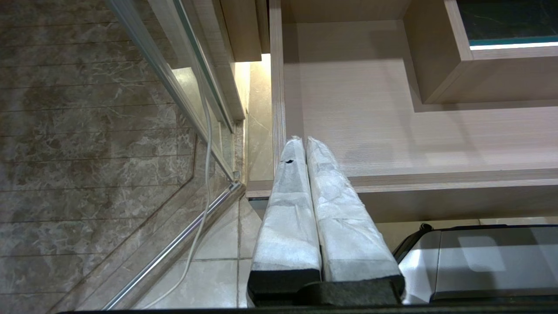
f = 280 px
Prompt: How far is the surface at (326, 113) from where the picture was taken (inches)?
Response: 19.4 inches

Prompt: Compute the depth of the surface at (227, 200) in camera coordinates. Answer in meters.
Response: 0.673 meters

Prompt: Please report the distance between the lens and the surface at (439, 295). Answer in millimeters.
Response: 404 millimeters

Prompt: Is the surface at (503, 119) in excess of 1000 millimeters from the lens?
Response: Nope

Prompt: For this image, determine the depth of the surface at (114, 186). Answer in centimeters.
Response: 68.9 centimeters

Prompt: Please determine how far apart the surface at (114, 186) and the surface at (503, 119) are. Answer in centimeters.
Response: 82.2 centimeters

